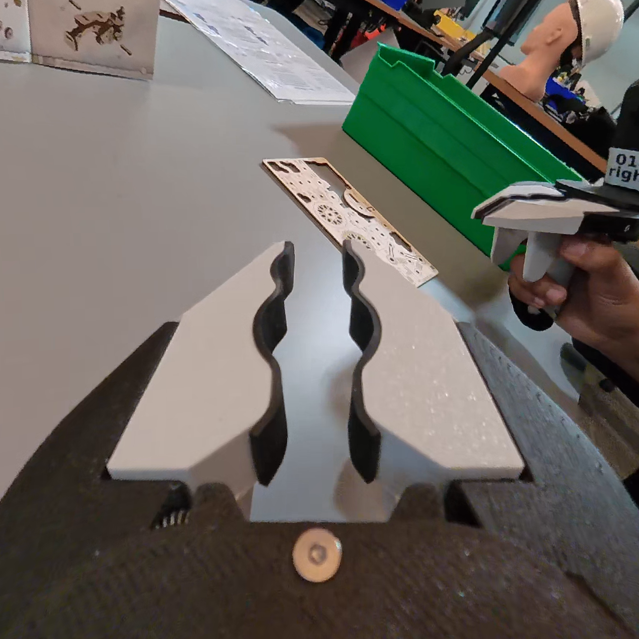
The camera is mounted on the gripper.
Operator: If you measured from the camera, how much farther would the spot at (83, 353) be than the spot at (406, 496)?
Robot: about 0.107 m
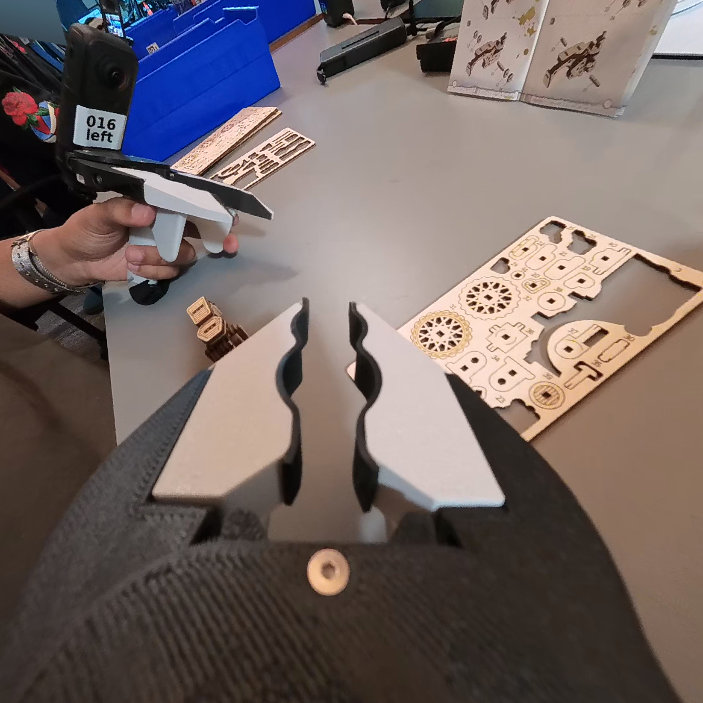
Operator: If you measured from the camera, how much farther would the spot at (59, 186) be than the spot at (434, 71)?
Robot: about 0.523 m
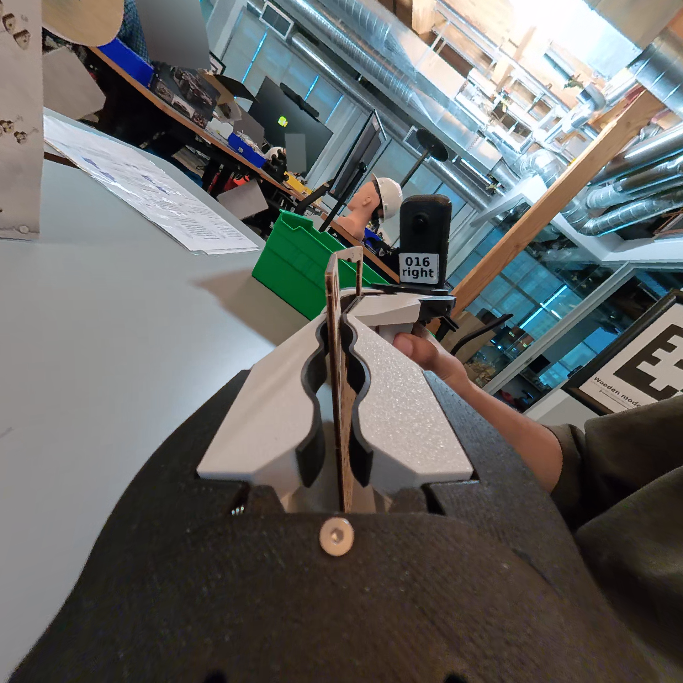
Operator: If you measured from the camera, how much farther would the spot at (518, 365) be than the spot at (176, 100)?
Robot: about 1.749 m
